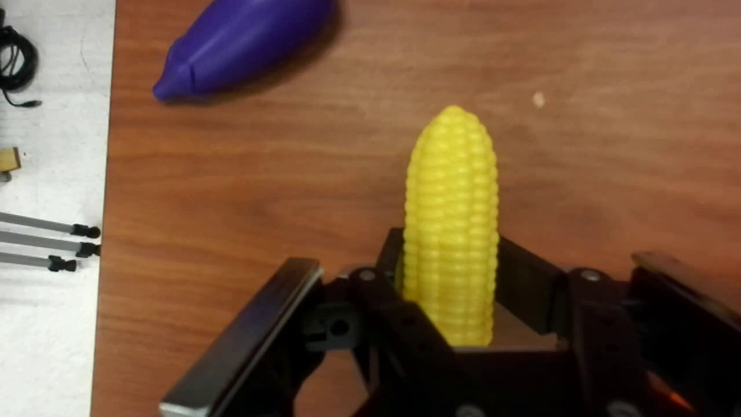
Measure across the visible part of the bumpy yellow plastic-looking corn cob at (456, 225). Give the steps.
Physical size ~ 3.2 cm
Edges: (405, 224), (496, 227)
Apparent size = sqrt((496 - 405)**2 + (227 - 224)**2) = 91 px
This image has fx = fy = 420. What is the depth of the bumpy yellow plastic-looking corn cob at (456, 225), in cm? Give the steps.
Depth = focal length * physical size / apparent size = 420 * 3.2 / 91 = 14.8 cm
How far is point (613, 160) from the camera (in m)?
0.18
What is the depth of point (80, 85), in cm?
107.7
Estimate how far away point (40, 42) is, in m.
1.08
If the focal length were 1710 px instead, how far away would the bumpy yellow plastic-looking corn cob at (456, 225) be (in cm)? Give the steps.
Depth = focal length * physical size / apparent size = 1710 * 3.2 / 91 = 60.1 cm
